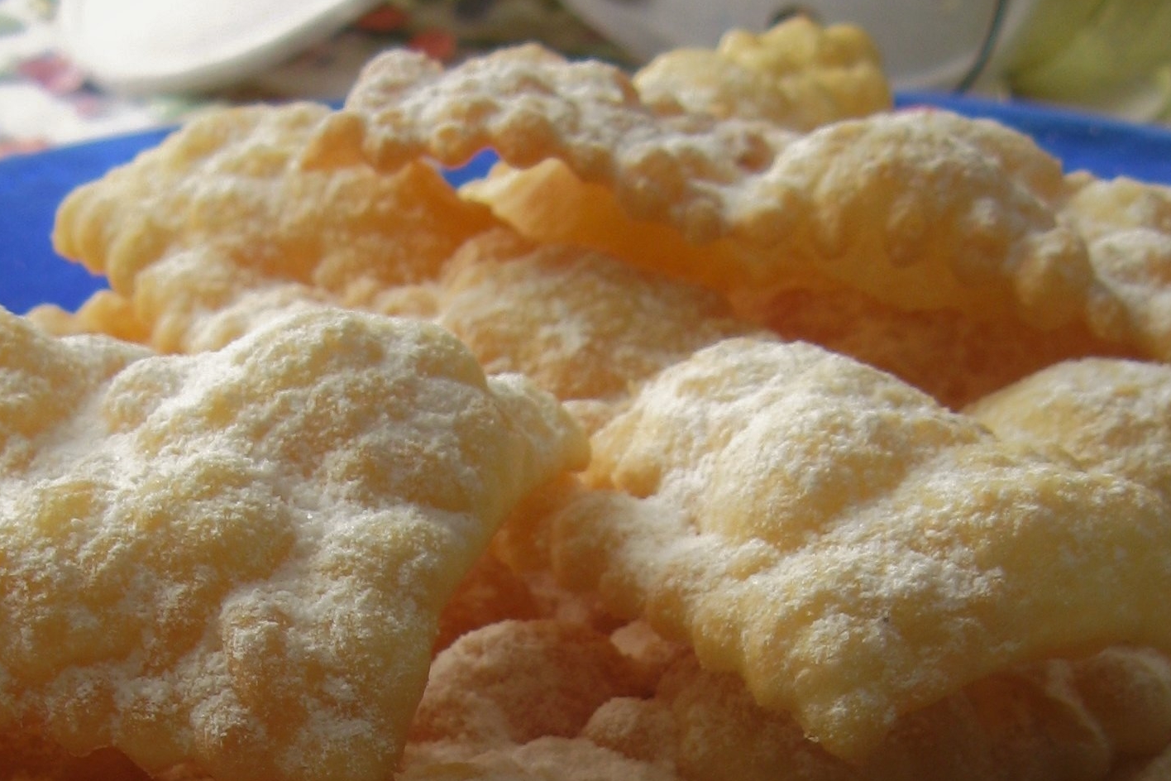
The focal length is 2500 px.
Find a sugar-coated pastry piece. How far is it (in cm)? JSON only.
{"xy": [757, 178], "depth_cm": 26.8}
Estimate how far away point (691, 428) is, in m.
0.246
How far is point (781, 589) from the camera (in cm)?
23.0
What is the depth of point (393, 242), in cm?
27.7
